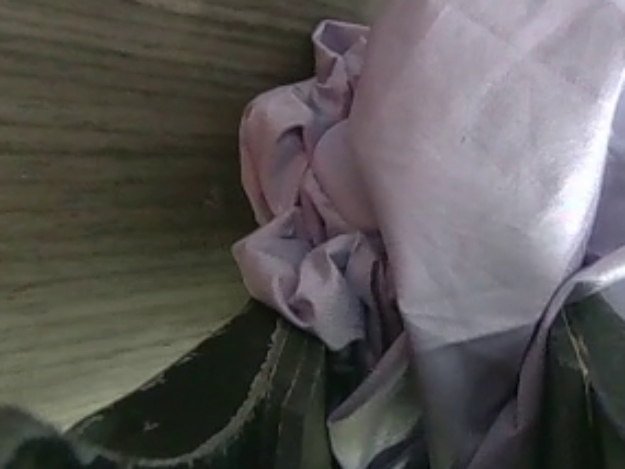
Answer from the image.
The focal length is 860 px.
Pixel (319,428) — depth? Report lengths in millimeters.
About 111 mm from the camera.
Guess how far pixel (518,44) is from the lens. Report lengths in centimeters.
It's 10.5 cm away.
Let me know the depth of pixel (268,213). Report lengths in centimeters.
Roughly 12.9 cm from the viewpoint.
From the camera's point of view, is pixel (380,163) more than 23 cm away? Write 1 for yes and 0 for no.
0
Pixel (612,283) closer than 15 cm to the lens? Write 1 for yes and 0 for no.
1
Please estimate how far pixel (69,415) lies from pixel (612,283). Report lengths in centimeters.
It's about 8.3 cm.
